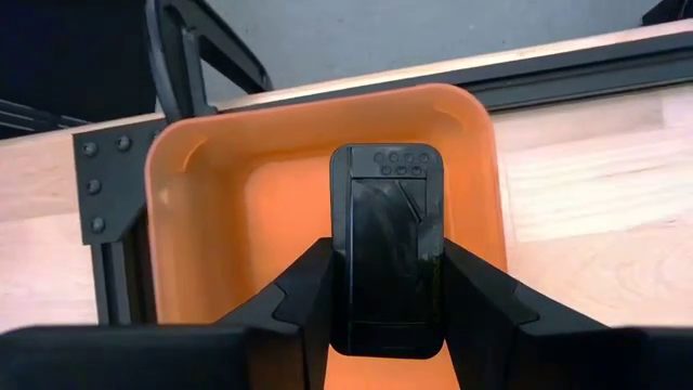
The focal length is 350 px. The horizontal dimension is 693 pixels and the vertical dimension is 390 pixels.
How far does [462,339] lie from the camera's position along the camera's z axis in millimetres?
82

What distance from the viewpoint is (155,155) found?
0.13 metres

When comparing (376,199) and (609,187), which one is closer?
(376,199)

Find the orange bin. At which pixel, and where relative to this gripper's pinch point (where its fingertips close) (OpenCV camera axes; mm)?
(218, 218), offset (-73, -10, 58)

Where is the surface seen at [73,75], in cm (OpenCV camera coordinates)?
(-60.5, -26.9, 76.0)

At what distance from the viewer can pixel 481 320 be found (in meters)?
0.07

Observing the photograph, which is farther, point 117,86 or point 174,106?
point 117,86

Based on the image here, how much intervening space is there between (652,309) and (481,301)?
0.486 ft

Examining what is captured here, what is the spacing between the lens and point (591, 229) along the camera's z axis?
6.50 inches

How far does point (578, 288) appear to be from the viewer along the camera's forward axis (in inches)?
6.54

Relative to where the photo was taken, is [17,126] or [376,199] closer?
[376,199]

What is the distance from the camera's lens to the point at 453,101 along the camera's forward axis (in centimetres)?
11.0

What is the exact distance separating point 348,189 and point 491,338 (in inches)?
1.92

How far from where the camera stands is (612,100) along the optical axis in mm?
164

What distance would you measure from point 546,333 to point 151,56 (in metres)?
0.17

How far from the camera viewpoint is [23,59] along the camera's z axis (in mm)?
670

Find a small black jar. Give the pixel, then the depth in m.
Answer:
(387, 244), 0.092 m

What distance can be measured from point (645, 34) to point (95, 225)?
0.27 meters

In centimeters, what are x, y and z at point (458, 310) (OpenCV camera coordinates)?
(2.6, 2.7, 8.3)
